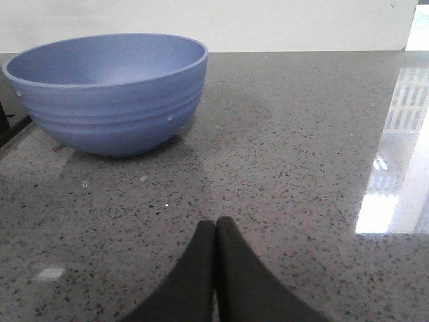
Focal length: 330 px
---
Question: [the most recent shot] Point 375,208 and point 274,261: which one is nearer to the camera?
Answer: Point 274,261

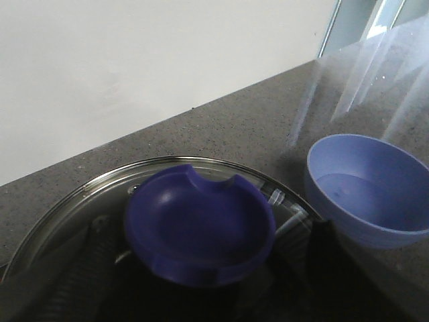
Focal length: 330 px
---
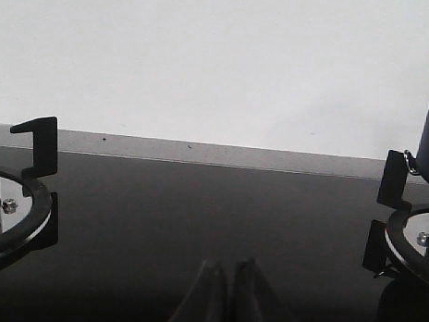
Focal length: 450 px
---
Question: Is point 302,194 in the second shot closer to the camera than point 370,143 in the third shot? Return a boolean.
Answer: True

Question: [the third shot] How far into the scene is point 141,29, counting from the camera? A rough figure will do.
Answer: 53 centimeters

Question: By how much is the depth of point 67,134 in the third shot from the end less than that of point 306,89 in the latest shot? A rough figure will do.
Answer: 34 centimeters

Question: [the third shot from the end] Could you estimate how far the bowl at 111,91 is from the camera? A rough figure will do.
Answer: 19 centimeters

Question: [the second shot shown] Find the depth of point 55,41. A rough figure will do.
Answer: 32 centimeters

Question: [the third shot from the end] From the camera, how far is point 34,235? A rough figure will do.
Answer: 19 centimeters

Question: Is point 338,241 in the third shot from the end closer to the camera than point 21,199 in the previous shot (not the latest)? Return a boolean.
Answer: True

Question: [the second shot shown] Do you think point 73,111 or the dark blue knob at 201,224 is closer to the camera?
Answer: The dark blue knob at 201,224

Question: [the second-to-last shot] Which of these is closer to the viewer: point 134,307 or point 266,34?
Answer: Point 134,307

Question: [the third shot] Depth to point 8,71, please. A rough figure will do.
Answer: 54 centimeters

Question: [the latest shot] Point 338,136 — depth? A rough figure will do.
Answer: 58 centimeters

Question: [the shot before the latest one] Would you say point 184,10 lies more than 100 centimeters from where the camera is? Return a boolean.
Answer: False

